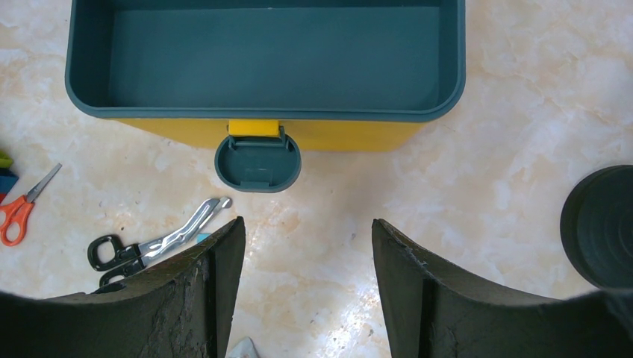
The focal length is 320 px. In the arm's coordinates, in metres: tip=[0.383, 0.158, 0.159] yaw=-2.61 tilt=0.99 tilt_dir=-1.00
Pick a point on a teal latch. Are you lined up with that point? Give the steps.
Teal latch: at (257, 160)
Where the gripper would land if lowered straight down: (320, 223)
Offset right in the picture ≈ -0.031 m
Offset up in the picture ≈ 0.036 m
Picture right, in the arm's axes = (cos(yaw), sin(yaw)) = (cos(-2.61), sin(-2.61)) = (-0.862, -0.507)
Picture up, in the arm's axes = (-sin(yaw), cos(yaw)) = (0.507, -0.862)
Move = offset right × picture right + offset up × picture up = -0.031 × (-0.862, -0.507) + 0.036 × (0.507, -0.862) = (0.045, -0.015) m
Goal = tip + move = (0.383, 0.158) + (0.045, -0.015) = (0.428, 0.143) m
Length of the move = √(0.045² + (-0.015)²) = 0.047 m
Lined up (within 0.02 m)? 0.047 ≥ 0.02, so no
